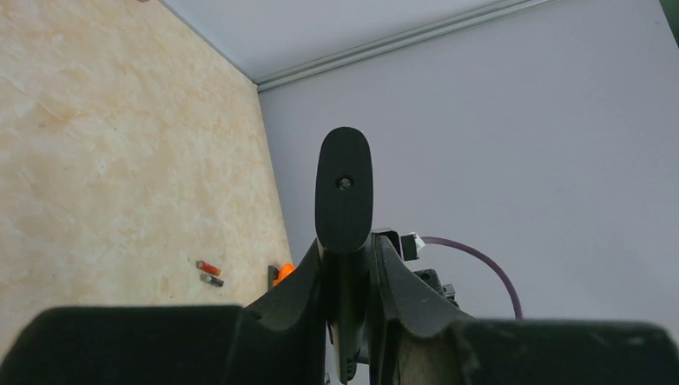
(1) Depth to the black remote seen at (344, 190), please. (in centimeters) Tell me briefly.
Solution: Approximately 9.5 centimetres.
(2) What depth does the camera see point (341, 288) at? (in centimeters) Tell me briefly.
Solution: Point (341, 288) sits about 10.1 centimetres away.
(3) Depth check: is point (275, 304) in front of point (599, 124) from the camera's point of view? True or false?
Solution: True.
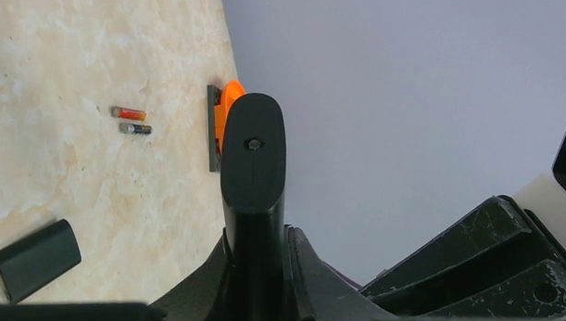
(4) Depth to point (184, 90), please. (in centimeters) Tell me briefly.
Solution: Approximately 52.6 centimetres.
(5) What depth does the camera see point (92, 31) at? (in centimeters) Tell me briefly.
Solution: Point (92, 31) sits about 36.5 centimetres away.
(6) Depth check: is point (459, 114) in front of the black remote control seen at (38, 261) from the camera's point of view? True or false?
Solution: False.
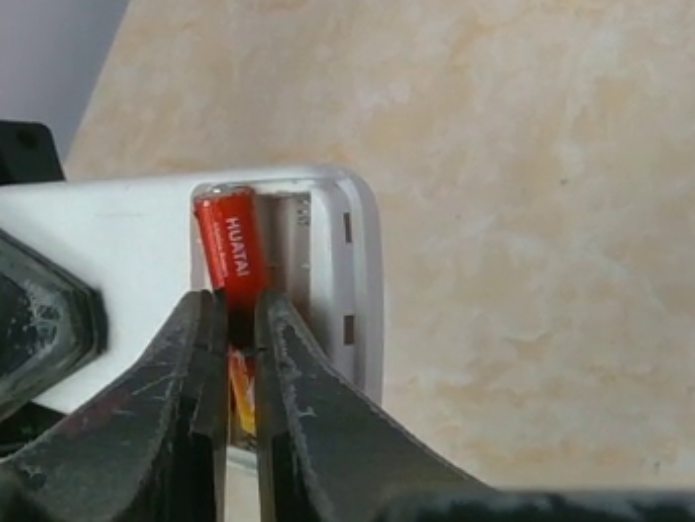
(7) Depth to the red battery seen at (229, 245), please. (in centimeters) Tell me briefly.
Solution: Approximately 14.7 centimetres.
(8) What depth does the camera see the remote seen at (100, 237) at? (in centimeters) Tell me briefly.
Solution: The remote seen at (100, 237) sits about 18.2 centimetres away.
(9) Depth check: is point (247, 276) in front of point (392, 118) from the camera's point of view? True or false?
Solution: True.
